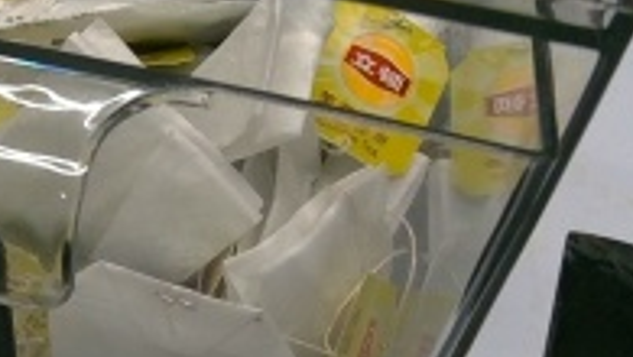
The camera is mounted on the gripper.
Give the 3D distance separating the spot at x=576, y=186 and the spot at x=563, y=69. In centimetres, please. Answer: Roughly 18.7 centimetres
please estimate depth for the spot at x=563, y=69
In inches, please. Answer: Roughly 2.7 inches
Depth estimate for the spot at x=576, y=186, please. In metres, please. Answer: Roughly 0.246 metres
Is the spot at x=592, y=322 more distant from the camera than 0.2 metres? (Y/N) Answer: N
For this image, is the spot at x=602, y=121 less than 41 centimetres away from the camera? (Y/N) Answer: Y
